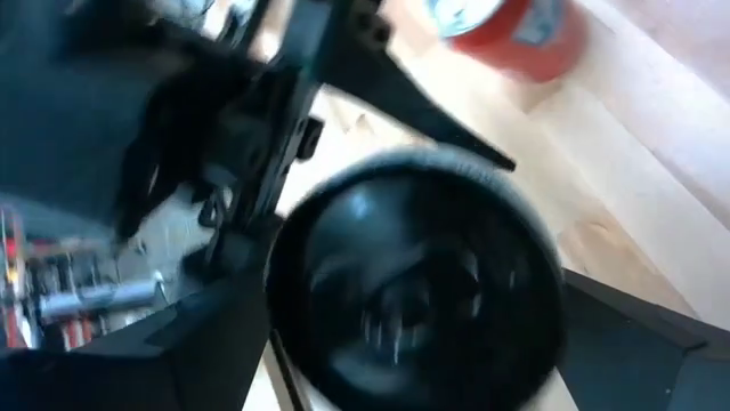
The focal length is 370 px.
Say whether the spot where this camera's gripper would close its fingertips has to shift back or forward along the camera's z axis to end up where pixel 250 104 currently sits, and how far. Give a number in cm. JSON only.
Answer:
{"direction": "forward", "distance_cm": 1.9}

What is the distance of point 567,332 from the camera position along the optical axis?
87mm

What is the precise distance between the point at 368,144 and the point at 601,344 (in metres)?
0.381

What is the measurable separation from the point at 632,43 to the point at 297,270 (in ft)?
0.945

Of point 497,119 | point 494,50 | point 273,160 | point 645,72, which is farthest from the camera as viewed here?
point 497,119

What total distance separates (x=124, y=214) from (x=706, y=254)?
311mm

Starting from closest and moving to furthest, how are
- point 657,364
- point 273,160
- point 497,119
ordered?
point 657,364, point 273,160, point 497,119

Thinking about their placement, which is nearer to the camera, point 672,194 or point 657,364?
point 657,364

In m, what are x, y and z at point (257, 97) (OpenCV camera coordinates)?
(-0.039, -0.039, 0.128)

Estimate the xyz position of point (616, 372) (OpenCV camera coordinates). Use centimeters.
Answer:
(4.9, 3.2, 7.2)

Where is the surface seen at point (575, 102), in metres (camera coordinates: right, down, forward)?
(0.160, -0.082, 0.282)

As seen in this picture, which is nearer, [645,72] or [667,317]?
[667,317]

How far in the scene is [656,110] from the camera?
248mm

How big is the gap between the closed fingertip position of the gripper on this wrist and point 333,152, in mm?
392

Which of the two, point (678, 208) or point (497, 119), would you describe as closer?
point (678, 208)

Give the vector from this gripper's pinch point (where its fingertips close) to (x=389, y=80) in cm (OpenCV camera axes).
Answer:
(-0.3, -6.2, 1.4)

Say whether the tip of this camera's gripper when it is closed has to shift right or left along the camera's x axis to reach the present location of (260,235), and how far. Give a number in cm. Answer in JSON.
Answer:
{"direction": "left", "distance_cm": 5.3}

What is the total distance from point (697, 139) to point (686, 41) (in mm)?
64

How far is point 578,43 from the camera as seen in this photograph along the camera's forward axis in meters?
0.252

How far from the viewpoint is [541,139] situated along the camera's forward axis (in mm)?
301

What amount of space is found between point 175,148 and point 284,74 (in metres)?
0.045

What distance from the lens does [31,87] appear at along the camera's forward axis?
78 mm

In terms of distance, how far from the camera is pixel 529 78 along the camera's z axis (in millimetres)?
285

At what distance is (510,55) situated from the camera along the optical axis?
233mm

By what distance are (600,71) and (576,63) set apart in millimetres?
18

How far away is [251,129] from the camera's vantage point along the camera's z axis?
13.0 centimetres

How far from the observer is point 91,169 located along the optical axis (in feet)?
0.281
